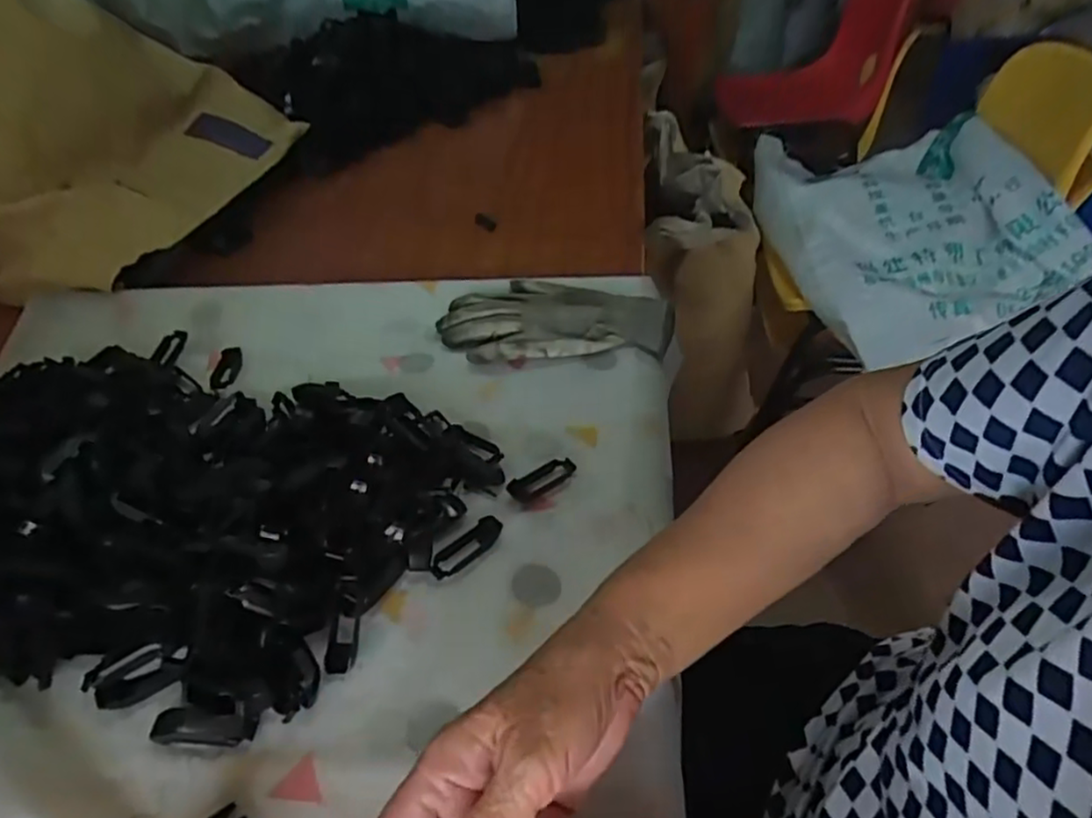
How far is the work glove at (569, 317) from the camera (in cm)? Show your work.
Endpoints: (435, 323), (672, 323)
Actual size: about 22.6 cm
Size in the image = 672 - 435 = 237 px
Focal length: about 660 px
Depth = focal length * actual size / size in the image = 660 * 22.6 / 237 = 62.9 cm
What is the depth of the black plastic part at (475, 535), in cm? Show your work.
Endpoints: (432, 575), (500, 521)
Actual size: about 5.9 cm
Size in the image = sqrt((500 - 432)^2 + (575 - 521)^2) = 87 px
Depth = focal length * actual size / size in the image = 660 * 5.9 / 87 = 44.8 cm
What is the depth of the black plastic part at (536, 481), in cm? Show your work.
Endpoints: (512, 498), (571, 460)
Actual size: about 5.2 cm
Size in the image = sqrt((571 - 512)^2 + (498 - 460)^2) = 70 px
Depth = focal length * actual size / size in the image = 660 * 5.2 / 70 = 49.0 cm
